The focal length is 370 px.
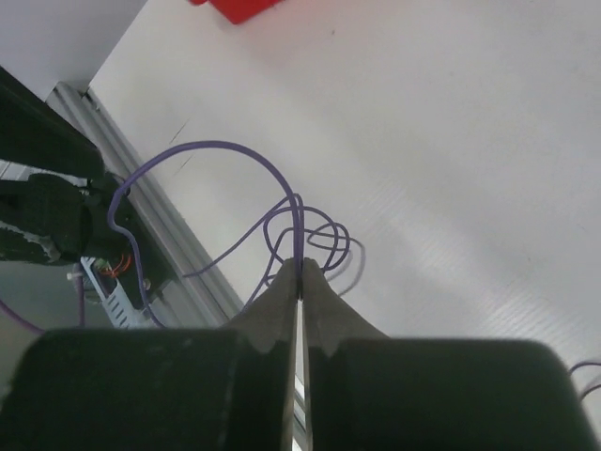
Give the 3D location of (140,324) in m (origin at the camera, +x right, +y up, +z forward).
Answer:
(-0.198, -0.123, 0.440)

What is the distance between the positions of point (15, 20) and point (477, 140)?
618 mm

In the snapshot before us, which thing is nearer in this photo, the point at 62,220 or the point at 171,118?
the point at 62,220

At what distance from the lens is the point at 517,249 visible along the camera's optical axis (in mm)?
298

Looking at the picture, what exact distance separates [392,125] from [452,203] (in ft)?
0.312

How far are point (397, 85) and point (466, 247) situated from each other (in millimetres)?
168

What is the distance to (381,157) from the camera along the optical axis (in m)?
0.354

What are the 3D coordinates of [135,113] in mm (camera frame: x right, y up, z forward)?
(-230, 151, 499)

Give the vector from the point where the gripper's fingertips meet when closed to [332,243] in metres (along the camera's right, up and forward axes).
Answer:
(0.031, -0.002, 0.211)

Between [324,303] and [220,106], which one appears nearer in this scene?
[324,303]

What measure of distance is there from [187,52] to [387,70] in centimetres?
27.0

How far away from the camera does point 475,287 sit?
1.004ft

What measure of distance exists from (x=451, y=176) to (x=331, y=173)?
4.48 inches

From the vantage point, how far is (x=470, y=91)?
0.331 metres

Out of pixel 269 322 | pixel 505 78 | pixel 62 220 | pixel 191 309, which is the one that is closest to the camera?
pixel 269 322

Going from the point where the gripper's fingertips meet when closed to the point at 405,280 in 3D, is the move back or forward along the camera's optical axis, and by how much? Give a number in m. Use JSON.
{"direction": "forward", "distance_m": 0.179}

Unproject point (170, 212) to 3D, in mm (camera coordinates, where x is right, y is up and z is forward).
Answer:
(-163, 13, 449)

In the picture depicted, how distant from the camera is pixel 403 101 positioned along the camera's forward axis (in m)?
0.354

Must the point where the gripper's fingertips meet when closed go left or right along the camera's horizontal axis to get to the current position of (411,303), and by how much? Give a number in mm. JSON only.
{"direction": "right", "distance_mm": 98}

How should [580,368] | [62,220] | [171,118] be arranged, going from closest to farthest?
[580,368] → [62,220] → [171,118]

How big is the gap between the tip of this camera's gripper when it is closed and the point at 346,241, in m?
0.210

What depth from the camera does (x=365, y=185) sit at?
356mm

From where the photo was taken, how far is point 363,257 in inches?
13.62

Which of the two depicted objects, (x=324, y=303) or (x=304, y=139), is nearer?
(x=324, y=303)

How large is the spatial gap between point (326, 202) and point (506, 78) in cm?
19.5

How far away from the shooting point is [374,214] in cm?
34.8

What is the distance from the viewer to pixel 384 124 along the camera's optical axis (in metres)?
0.358
